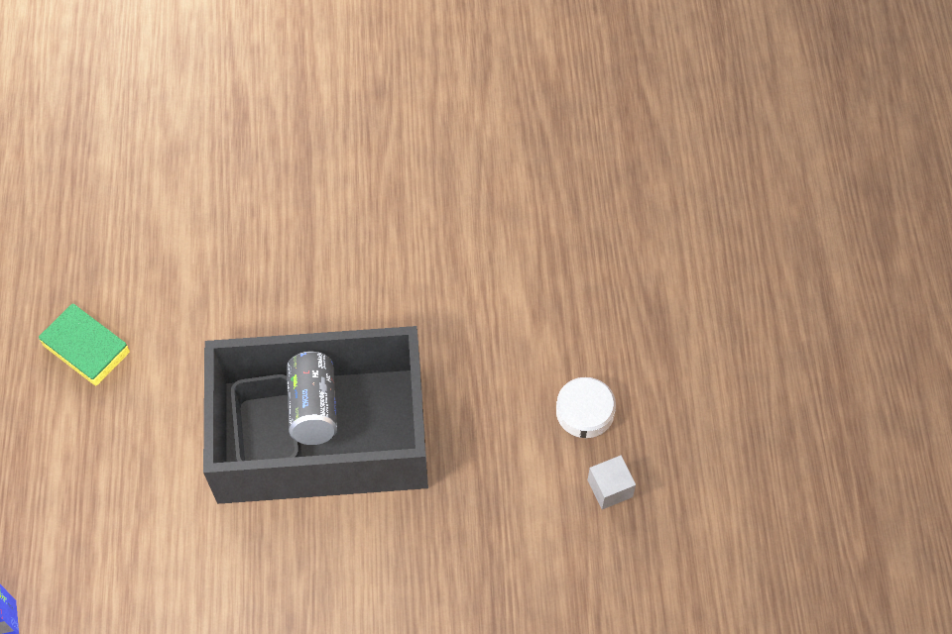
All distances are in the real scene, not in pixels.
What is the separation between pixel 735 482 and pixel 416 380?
0.480 metres

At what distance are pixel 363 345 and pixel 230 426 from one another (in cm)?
23.4

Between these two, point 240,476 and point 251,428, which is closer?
point 240,476

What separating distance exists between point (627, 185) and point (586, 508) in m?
0.548

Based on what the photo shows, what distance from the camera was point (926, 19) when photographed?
2.491 m

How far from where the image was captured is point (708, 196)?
2.328m

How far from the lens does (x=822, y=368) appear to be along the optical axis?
86.14 inches

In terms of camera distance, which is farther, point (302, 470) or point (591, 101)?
point (591, 101)

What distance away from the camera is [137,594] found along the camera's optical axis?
6.662ft

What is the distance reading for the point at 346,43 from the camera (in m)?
2.472

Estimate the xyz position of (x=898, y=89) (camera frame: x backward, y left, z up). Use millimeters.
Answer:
(-2423, -695, 374)

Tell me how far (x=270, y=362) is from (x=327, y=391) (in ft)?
0.415

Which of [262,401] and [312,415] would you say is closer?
[312,415]

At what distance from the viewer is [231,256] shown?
228.1 centimetres

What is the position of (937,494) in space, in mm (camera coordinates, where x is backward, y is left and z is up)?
(-2094, -656, -253)

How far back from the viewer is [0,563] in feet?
6.734

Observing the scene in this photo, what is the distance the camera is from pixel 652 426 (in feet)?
7.037
